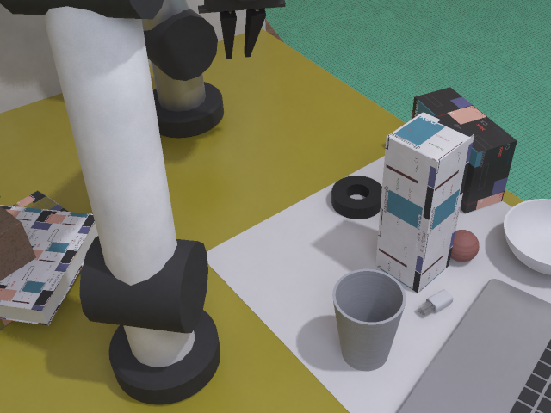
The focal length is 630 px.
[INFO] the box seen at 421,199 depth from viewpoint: 65.8 centimetres
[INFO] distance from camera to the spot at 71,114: 47.7 centimetres
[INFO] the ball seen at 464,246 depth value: 75.2 centimetres
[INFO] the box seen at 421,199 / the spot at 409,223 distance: 4.3 centimetres
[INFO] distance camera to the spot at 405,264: 73.3 centimetres
